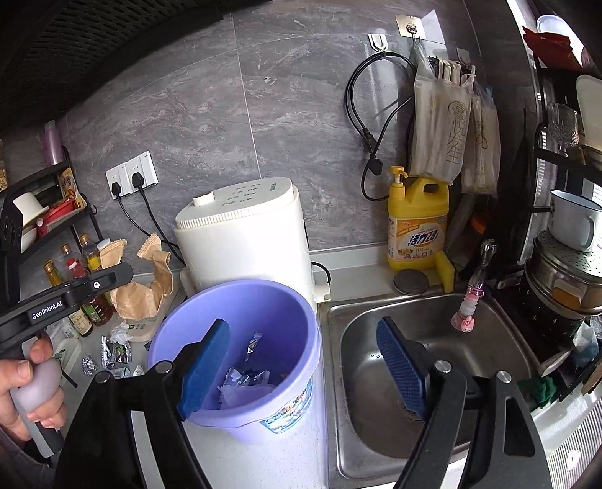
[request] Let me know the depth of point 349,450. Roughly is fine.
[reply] Roughly 21 cm.
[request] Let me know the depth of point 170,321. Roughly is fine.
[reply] Roughly 25 cm.
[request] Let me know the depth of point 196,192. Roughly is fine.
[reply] Roughly 51 cm.
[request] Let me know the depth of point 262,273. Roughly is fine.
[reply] Roughly 32 cm.
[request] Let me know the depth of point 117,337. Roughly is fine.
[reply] Roughly 38 cm.
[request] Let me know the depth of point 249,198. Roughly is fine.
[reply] Roughly 33 cm.
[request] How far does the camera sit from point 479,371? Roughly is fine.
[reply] Roughly 35 cm.
